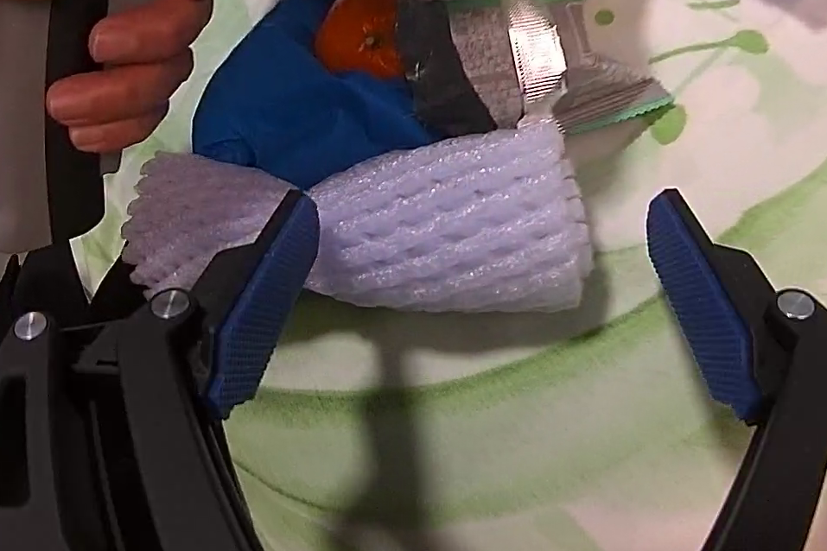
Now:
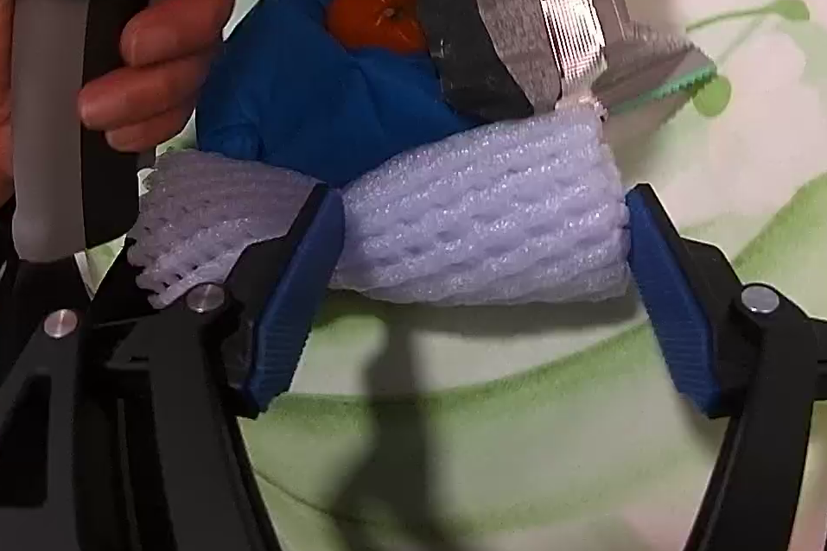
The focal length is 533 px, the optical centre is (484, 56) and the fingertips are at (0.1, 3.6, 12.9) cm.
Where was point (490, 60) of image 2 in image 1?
[459, 79]
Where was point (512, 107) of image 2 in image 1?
[478, 124]
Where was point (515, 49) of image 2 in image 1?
[483, 71]
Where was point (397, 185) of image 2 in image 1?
[362, 197]
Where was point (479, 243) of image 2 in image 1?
[444, 261]
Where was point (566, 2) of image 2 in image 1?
[531, 30]
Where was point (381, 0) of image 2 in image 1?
[363, 29]
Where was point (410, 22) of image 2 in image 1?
[388, 50]
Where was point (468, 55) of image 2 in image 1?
[439, 76]
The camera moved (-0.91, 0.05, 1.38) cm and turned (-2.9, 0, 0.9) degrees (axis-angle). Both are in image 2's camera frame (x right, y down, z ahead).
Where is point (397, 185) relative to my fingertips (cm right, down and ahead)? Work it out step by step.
In image 1: (362, 197)
Lens distortion: too large to triangulate
Depth by eye ≈ 11.6 cm
Right of the camera = (x - centre x) × depth / focal length = (397 - 484) × 11.6 / 533 = -1.9 cm
Down from the camera = (y - centre y) × depth / focal length = (185 - 56) × 11.6 / 533 = 2.8 cm
Offset = (right, down, depth) - fingertips = (-1.9, 2.8, 11.6) - (0.1, 3.6, 12.9) = (-2.0, -0.8, -1.3) cm
Between the fingers? maybe
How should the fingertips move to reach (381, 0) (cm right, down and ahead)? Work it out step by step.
In image 1: (363, 29)
Lens distortion: small
Without the rotation = (363, 29) rotated by (2.9, 0, -0.9) degrees = (362, 4)
Disparity in x = 362 - 381 = -19 px
Pixels from centre = 362 - 484 = -122 px
Depth = (focal length × move right - pixels from centre × move ahead) / disparity = (533 × (-0.91) - (-122) × 1.38) / (-19) = (-485.03 - (-168.36)) / (-19) = -316.67 / (-19) = 16.7 cm
Right of the camera = (x - centre x) × depth / focal length = (381 - 484) × 16.7 / 533 = -3.2 cm
Down from the camera = (y - centre y) × depth / focal length = (0 - 56) × 16.7 / 533 = -1.8 cm
Offset = (right, down, depth) - fingertips = (-3.2, -1.8, 16.7) - (0.1, 3.6, 12.9) = (-3.3, -5.4, 3.8) cm
Between the fingers? no
